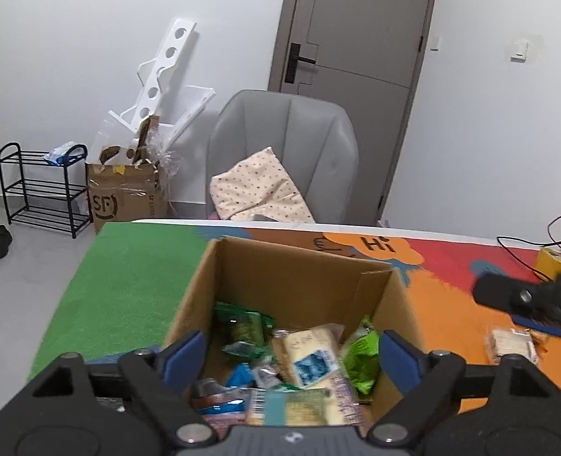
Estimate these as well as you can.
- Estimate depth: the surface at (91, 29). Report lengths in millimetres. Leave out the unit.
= 1458
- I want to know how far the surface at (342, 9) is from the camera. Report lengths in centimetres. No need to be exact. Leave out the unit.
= 161
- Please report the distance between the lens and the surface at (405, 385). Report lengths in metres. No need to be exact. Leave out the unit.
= 0.10
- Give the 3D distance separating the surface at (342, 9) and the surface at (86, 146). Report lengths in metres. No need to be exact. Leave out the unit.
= 1.64
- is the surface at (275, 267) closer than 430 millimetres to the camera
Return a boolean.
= True
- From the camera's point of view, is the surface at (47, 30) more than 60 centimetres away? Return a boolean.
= True
